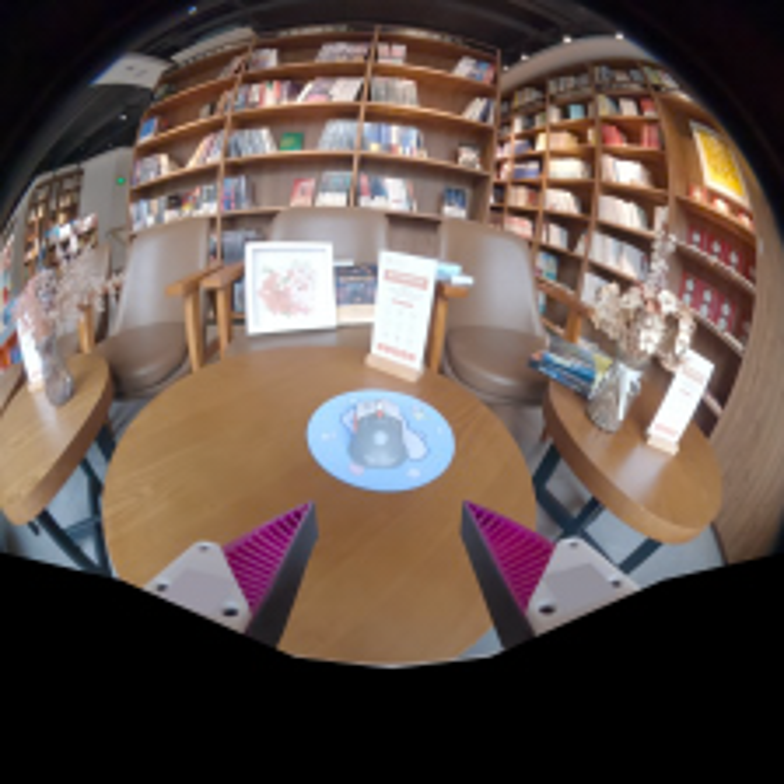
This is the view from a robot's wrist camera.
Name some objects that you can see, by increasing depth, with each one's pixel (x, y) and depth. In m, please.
- gray computer mouse: [376, 442]; 0.354 m
- round blue mat: [428, 435]; 0.424 m
- glass vase: [610, 404]; 0.457 m
- white sign with wooden base: [404, 302]; 0.498 m
- brown leather chair: [155, 337]; 0.804 m
- white framed picture: [288, 285]; 0.867 m
- book: [355, 288]; 0.982 m
- brown leather chair: [351, 232]; 0.994 m
- brown leather chair: [495, 330]; 1.129 m
- book: [288, 141]; 1.405 m
- book: [467, 152]; 1.506 m
- book: [334, 190]; 1.540 m
- book: [302, 194]; 1.680 m
- book: [456, 201]; 1.754 m

